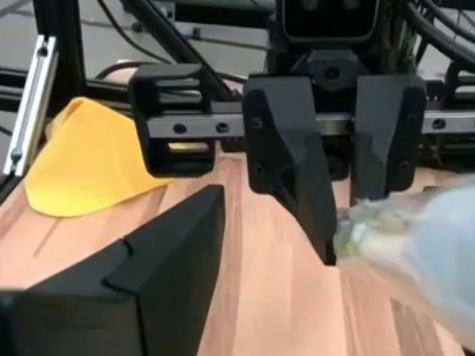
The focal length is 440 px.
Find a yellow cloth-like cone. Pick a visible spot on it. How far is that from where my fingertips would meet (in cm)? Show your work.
Where the fingertips would meet: pixel (324, 203), depth ≈ 10.9 cm
Yellow cloth-like cone: pixel (88, 174), depth ≈ 42.3 cm
Forward = object depth - fingertip depth = 42.3 - 10.9 = 31.4 cm
Right of the fingertips ≈ -19.8 cm
Down from the fingertips ≈ 2.6 cm
Total distance = sqrt(forward^2 + right^2 + down^2) = sqrt(31.4^2 + (-19.8)^2 + 2.6^2) = 37.2 cm
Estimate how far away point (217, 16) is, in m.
0.815
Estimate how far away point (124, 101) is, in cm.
56.3
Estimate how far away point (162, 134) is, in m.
0.208
